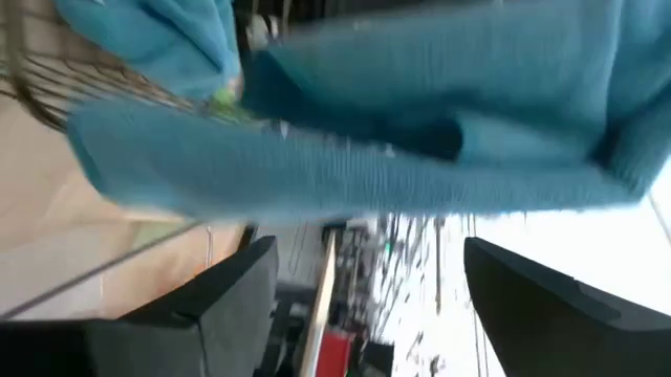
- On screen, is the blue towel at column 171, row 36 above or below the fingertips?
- above
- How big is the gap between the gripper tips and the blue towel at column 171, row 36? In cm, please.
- 24.2 cm
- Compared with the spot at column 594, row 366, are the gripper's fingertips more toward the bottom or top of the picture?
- top
